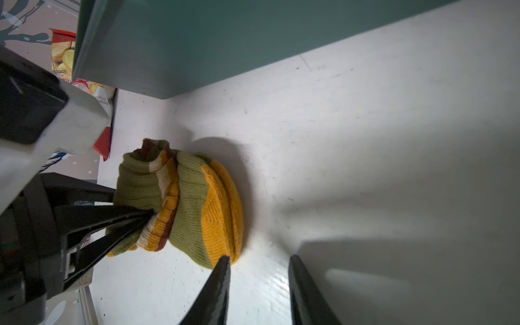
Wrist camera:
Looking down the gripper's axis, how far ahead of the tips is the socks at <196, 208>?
Approximately 0.050 metres
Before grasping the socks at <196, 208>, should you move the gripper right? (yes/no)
No
